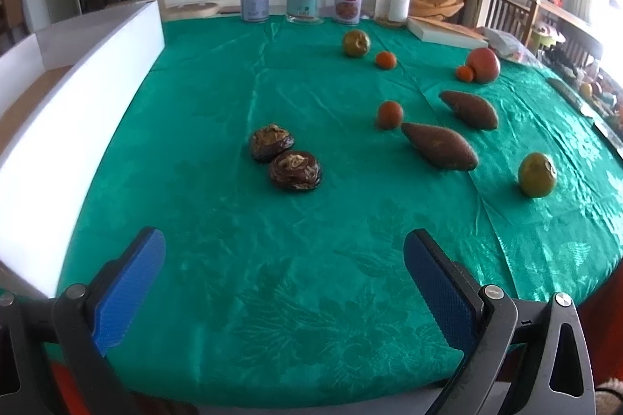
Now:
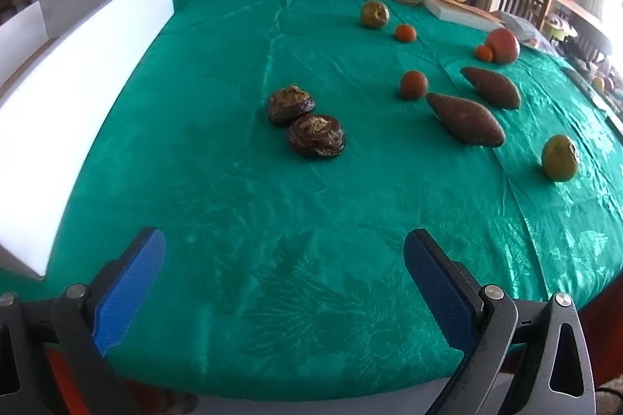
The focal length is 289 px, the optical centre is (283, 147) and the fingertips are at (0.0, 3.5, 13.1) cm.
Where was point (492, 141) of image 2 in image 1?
[465, 166]
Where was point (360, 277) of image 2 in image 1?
[335, 298]
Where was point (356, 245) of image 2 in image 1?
[332, 270]
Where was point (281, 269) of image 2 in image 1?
[263, 293]
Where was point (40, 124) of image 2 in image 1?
[46, 166]
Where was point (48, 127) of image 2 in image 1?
[53, 169]
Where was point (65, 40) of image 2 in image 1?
[67, 81]
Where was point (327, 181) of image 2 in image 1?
[305, 213]
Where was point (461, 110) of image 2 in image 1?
[435, 138]
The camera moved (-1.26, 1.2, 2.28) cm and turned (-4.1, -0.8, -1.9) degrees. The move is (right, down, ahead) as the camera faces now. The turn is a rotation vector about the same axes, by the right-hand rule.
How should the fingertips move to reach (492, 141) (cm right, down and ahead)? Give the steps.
Same point in image 1: (465, 166)
Lens distortion: too large to triangulate
Depth ≈ 21.6 cm
Right of the camera ≈ 19.3 cm
Down from the camera ≈ -0.5 cm
Offset = (right, down, depth) - fingertips = (19.3, -0.5, 21.6) - (0.0, 3.5, 13.1) = (19.3, -4.0, 8.5) cm
If I closed now, would that point be between the fingertips? no
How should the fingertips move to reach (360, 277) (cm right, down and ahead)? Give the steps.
Same point in image 1: (335, 298)
Lens distortion: too large to triangulate
Depth ≈ 15.6 cm
Right of the camera ≈ 4.6 cm
Down from the camera ≈ 7.7 cm
Offset = (right, down, depth) - fingertips = (4.6, 7.7, 15.6) - (0.0, 3.5, 13.1) = (4.6, 4.2, 2.5) cm
If I closed now, would that point be between the fingertips? no
